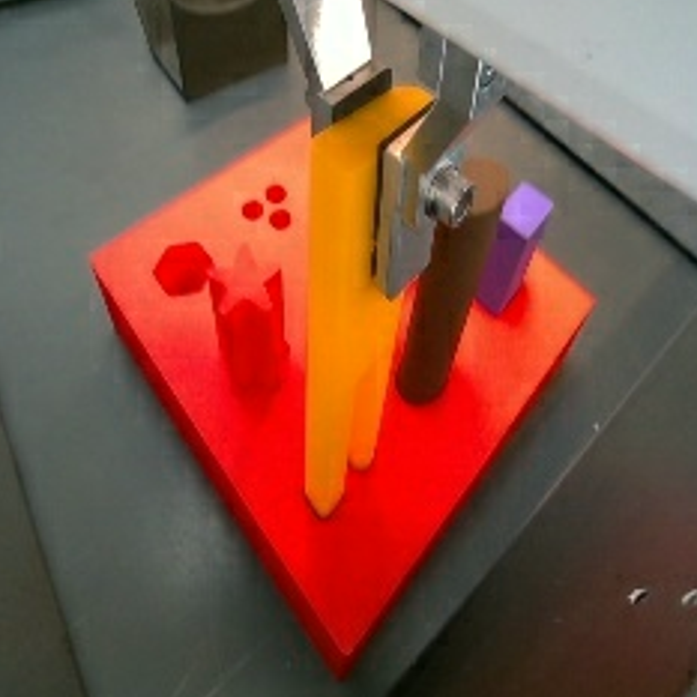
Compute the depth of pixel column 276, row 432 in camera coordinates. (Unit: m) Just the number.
0.242
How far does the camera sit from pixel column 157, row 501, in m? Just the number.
0.271
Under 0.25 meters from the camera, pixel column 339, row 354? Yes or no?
yes
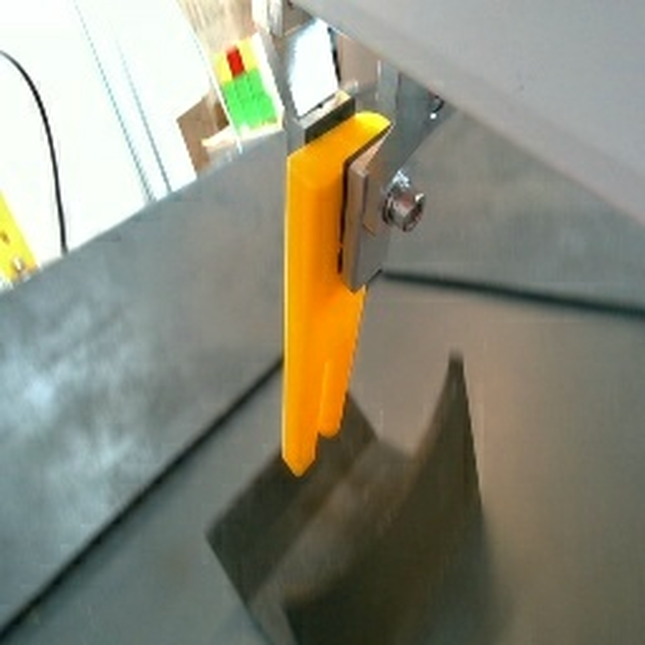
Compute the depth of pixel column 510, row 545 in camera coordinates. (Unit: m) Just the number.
0.203
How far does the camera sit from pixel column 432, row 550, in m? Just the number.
0.198
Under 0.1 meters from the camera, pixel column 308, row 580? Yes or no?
no
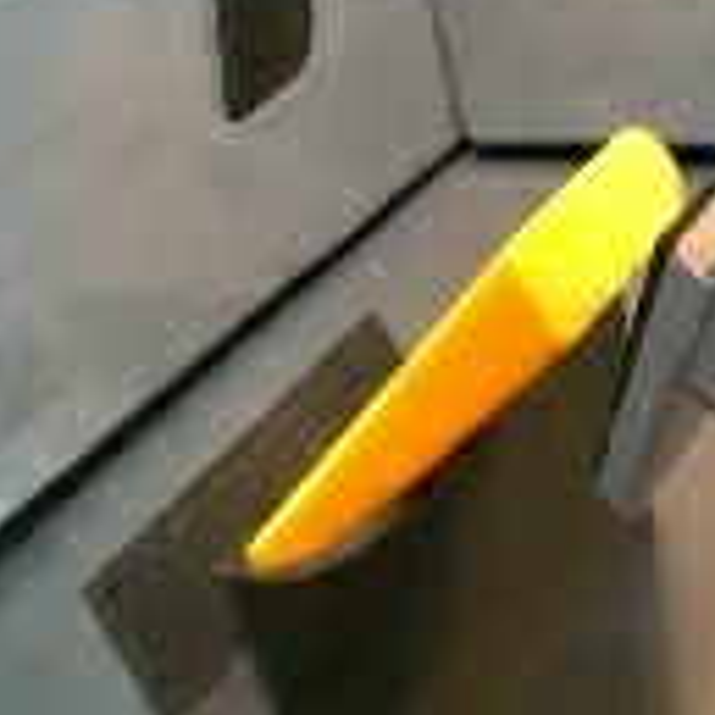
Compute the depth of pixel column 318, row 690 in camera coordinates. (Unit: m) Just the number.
0.165
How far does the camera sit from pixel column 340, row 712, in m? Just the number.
0.170
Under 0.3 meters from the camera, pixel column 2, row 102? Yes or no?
no
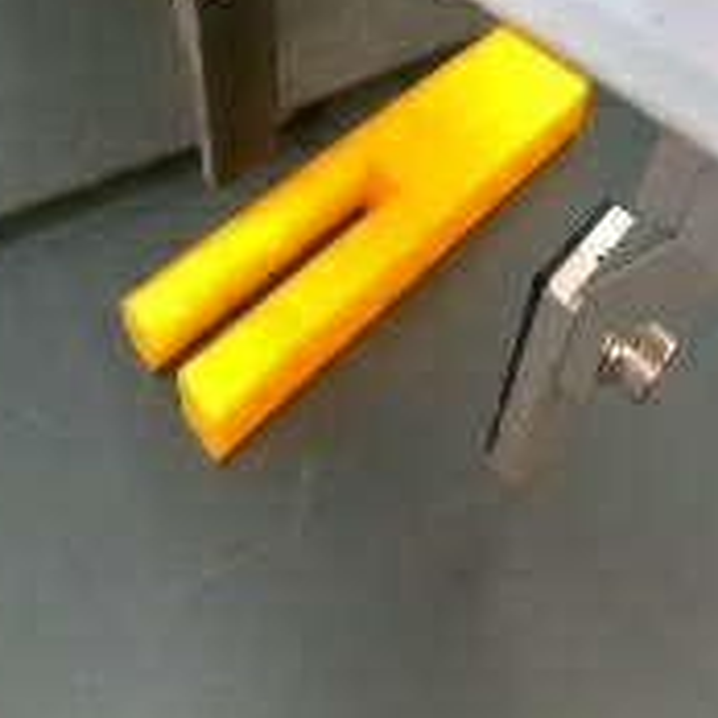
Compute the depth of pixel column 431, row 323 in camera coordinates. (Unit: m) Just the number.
0.179
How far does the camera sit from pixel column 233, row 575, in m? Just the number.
0.139
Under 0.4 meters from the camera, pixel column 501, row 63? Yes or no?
yes
